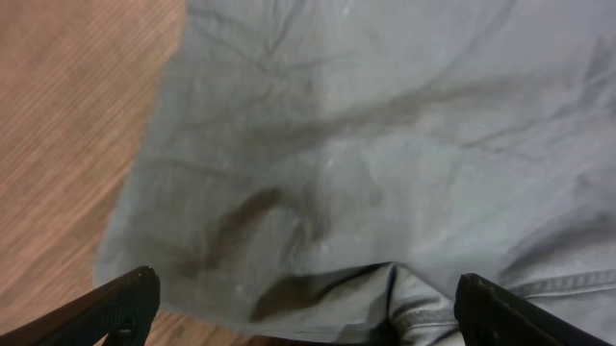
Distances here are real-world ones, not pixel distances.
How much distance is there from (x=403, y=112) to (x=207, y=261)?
0.158 m

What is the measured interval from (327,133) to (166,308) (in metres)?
0.155

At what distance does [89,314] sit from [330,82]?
16.5 centimetres

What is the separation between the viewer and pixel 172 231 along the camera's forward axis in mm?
198

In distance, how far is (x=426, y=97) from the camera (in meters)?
0.197

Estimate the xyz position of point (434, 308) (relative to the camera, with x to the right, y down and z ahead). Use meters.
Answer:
(0.082, 0.088, 0.203)

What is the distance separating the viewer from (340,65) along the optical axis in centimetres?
19.3

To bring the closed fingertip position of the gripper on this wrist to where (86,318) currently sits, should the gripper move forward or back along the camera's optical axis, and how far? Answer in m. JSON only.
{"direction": "back", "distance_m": 0.030}

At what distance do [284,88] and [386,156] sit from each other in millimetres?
77

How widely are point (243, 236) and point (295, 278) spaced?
4.4 centimetres

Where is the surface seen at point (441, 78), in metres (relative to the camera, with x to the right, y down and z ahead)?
(0.083, -0.060, 0.196)

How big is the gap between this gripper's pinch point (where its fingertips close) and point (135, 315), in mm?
48

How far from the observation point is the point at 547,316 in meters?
0.067

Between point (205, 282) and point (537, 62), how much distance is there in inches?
10.07

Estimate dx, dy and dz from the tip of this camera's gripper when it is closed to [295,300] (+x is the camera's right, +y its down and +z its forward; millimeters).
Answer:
(-9, 50, 111)

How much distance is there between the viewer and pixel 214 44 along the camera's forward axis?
0.617 ft

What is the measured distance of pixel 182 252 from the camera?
0.656 feet

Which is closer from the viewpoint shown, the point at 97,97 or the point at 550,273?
the point at 97,97

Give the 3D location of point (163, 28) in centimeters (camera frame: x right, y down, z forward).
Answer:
(-8.8, -8.8, 18.6)

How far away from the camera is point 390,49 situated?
0.193m

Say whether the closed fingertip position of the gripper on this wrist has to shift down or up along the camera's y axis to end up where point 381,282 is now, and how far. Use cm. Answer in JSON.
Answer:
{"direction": "down", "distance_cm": 3.8}

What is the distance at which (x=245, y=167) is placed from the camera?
0.645 ft

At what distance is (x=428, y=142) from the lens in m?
0.200
